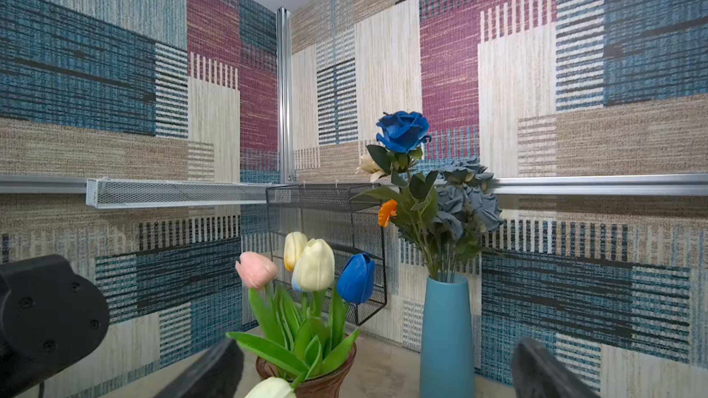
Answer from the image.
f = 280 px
[request] When shrinking the frame from the right edge only, which survives the crop longest, the tall blue vase or the pale tulip seen at 312,276?
[reply] the pale tulip
[request] To get the tall blue vase sliding away from the pale tulip seen at 312,276, which side of it do I hit, left or right, camera view?
[reply] left
[request] If objects were handed over in order from the top of the image to the bottom, which of the tall blue vase or the yellow tulip seen at 295,239 would be handed over first?
[reply] the yellow tulip
[request] Held at the same distance in front of a wrist camera, which would block more of the view, the tall blue vase or the pale tulip seen at 312,276?
[reply] the tall blue vase
[request] Does `assert z(the pale tulip seen at 312,276) <= z(the tall blue vase)` pass, with z the distance along the camera's optical axis?
[reply] yes
